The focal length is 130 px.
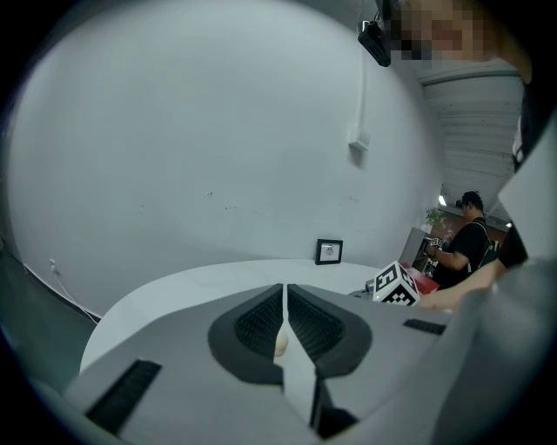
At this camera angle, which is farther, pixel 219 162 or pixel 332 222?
pixel 332 222

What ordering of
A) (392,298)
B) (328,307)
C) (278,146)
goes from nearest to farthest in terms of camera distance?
(328,307) < (392,298) < (278,146)

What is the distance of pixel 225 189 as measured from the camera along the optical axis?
0.401 meters

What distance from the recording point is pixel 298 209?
500 mm

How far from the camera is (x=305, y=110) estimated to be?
1.291 feet

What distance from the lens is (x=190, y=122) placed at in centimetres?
30.2

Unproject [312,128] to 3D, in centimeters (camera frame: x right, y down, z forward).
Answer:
(12.3, -35.1, 42.2)

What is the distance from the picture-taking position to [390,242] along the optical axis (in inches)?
31.70

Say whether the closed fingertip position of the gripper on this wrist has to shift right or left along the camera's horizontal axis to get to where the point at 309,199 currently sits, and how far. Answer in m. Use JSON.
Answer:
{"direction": "right", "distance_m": 0.108}

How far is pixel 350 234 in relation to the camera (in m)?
0.629

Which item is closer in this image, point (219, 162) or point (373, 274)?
point (219, 162)

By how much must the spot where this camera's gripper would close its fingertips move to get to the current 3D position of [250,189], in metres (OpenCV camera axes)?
(-0.107, -0.161, 0.317)

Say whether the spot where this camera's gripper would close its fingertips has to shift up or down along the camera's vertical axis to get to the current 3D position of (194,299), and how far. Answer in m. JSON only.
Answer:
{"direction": "down", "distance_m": 0.133}

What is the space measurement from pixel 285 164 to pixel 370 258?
0.804 m

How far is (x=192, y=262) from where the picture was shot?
42.7 cm

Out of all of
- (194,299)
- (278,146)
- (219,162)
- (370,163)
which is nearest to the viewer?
(194,299)

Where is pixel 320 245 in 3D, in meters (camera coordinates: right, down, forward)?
(0.180, 0.104, 0.559)

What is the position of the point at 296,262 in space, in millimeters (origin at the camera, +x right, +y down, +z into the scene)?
(70, 171, 545)

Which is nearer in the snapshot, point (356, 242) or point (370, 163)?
point (370, 163)

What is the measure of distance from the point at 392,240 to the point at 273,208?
95.2cm

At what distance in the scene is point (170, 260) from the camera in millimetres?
397

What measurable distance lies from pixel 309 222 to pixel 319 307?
1.567 feet

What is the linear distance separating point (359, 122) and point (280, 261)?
0.714 metres

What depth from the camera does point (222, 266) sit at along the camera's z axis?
40.7 cm

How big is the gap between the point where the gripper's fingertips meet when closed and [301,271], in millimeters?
406

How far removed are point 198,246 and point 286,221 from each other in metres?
0.337

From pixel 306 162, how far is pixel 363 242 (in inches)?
22.24
